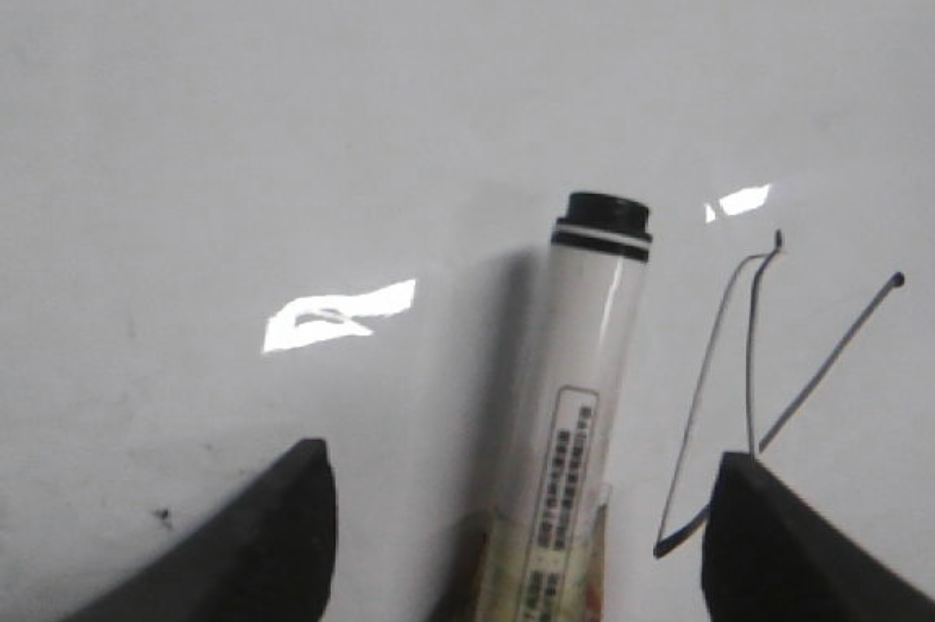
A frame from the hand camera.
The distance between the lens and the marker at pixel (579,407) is 11 cm.
